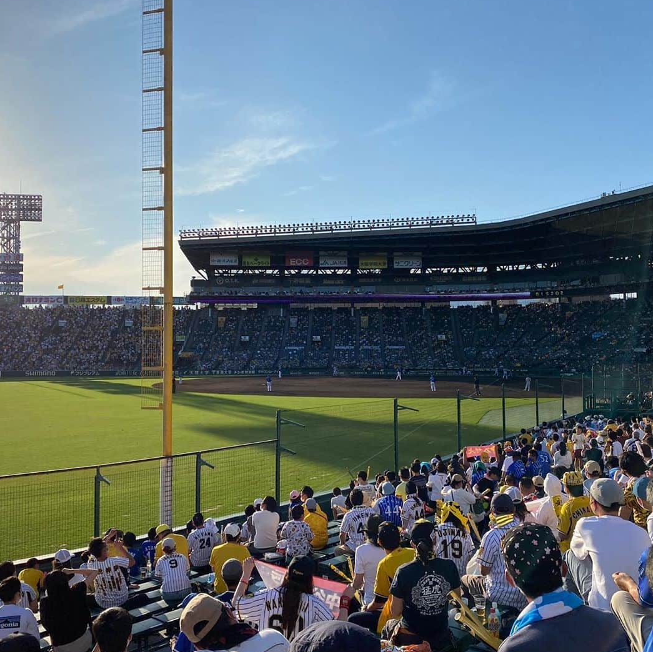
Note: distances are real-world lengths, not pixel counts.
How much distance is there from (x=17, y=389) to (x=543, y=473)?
1736 inches

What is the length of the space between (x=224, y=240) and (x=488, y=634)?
6161 centimetres

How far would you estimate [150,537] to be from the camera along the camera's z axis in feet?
29.3

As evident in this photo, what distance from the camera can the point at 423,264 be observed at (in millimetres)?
66647

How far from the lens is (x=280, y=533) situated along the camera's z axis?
29.1 feet

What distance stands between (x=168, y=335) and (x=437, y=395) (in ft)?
97.8

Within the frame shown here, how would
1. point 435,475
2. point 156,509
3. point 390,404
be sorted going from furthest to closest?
point 390,404, point 156,509, point 435,475

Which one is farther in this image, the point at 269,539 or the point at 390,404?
the point at 390,404

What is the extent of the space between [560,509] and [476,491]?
110 inches

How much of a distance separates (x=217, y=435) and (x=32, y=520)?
10.6 metres

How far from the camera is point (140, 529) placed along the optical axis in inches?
455

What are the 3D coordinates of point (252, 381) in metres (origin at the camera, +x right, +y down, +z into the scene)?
(-6.76, 5.09, 51.11)

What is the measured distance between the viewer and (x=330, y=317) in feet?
232

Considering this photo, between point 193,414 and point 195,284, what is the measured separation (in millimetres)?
42409

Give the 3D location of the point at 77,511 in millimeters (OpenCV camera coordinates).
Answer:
(-5725, 4269, 12893)

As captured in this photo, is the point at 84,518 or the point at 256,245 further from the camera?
the point at 256,245

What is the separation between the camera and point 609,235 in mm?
47609

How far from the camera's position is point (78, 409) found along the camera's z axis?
30.9 metres

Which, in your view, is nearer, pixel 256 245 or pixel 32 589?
pixel 32 589

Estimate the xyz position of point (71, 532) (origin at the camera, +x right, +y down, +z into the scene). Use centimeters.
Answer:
(-518, 420, 1141)

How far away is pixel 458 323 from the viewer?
65.7 meters

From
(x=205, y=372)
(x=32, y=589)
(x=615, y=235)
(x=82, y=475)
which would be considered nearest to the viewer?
(x=32, y=589)

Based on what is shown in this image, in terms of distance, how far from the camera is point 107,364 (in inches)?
2667
